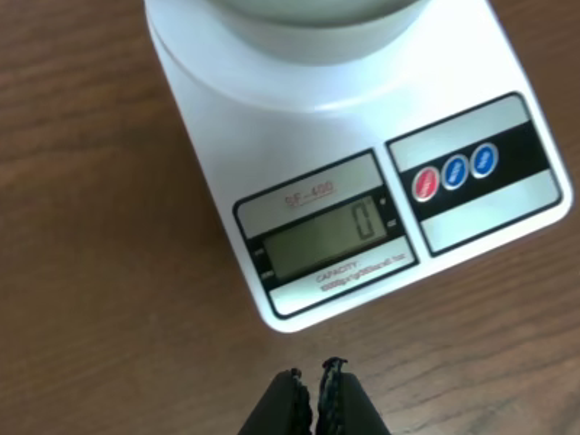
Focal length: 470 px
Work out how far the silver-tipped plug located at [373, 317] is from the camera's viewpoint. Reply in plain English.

I don't see a silver-tipped plug.

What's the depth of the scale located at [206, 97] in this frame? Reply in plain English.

Around 8 inches.

